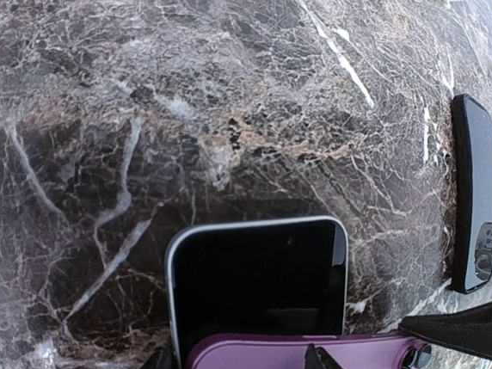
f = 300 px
(1) To reach the dark slab at pixel (476, 193), which vertical direction in the picture must the black phone at pixel (258, 274) travel?
Solution: up
(2) In the photo, is the dark slab at pixel (476, 193) further right or further left than the black phone at pixel (258, 274)?
Solution: right
(3) Which way, closer to the camera or farther from it, must the dark slab at pixel (476, 193) be carried to arrive at the black phone at pixel (258, 274)?
Solution: closer
